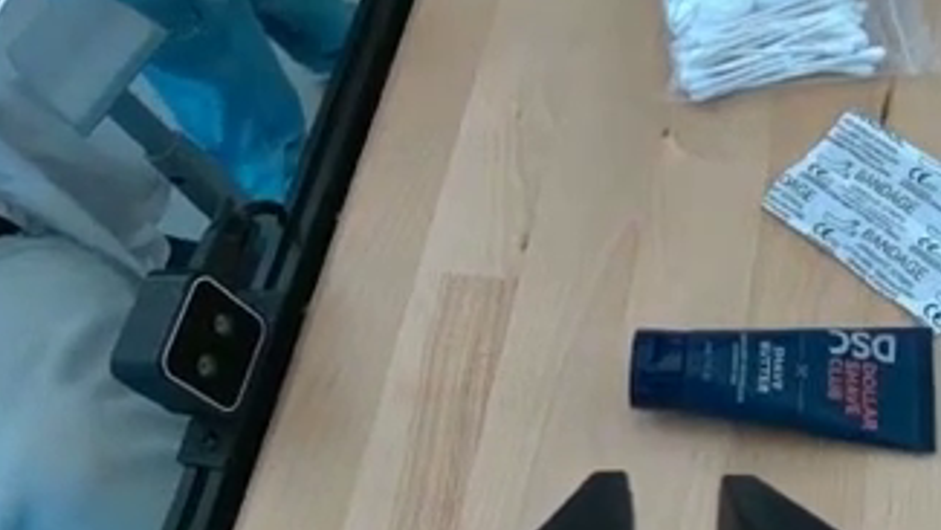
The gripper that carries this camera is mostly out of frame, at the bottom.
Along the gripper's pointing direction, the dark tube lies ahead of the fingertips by 0.196 m.
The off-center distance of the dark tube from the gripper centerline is 0.054 m to the right.
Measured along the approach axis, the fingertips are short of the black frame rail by 0.293 m.
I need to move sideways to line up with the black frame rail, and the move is 0.140 m to the left.
